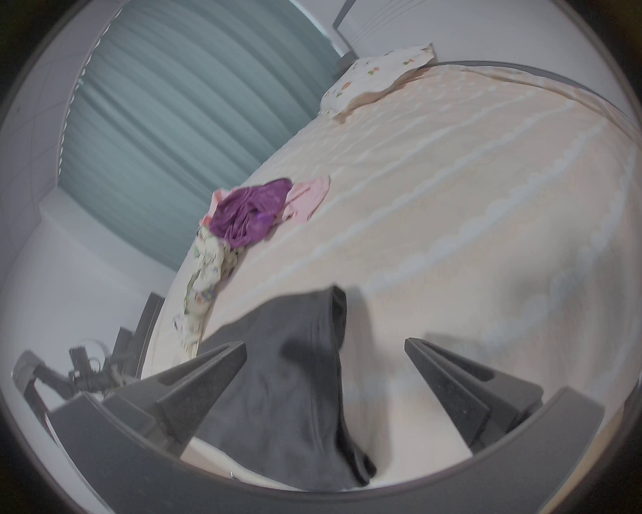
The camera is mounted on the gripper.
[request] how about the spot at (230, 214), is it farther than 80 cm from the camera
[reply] No
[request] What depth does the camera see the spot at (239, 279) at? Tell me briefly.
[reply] I'd say 32.3 cm.
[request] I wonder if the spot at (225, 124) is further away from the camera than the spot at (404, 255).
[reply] Yes
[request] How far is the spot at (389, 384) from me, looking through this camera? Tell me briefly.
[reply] I'd say 9.5 cm.
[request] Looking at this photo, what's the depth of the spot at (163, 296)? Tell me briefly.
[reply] Approximately 193.7 cm.
